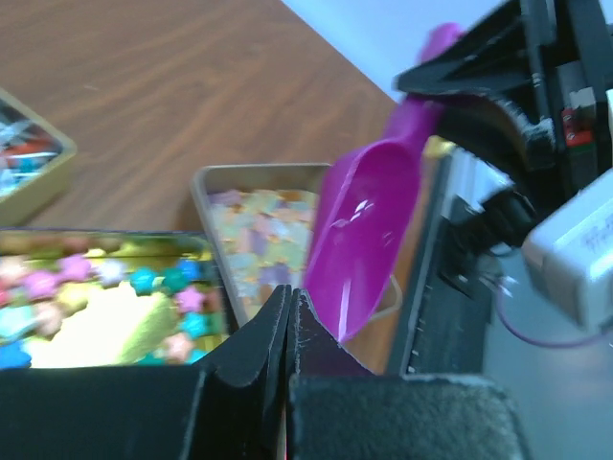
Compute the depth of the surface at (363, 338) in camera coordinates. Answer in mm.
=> 422 millimetres
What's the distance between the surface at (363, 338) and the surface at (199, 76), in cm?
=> 38.7 centimetres
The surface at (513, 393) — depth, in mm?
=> 505 millimetres
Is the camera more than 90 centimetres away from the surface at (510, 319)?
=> nope
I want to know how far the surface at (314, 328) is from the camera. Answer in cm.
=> 9.9 centimetres
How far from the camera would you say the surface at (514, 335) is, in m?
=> 0.569 metres
